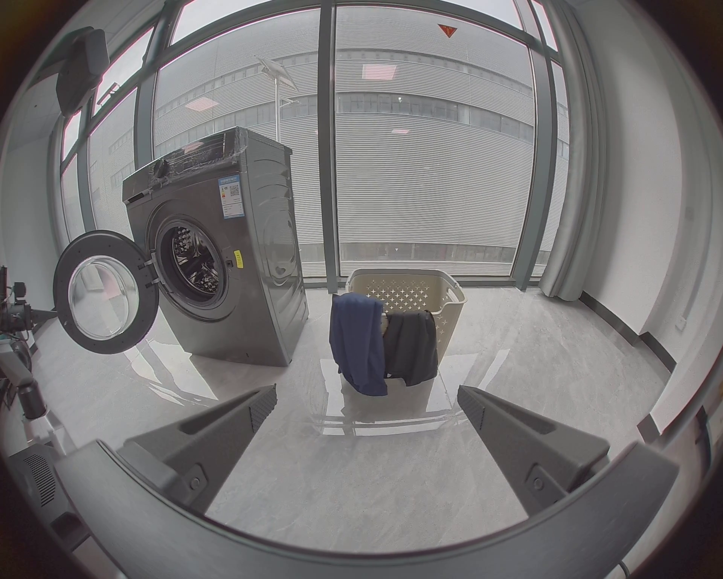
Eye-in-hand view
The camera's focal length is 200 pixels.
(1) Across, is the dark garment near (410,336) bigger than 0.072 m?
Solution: yes
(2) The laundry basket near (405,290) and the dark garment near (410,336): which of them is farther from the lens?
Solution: the laundry basket
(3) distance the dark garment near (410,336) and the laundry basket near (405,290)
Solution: 10.9 in
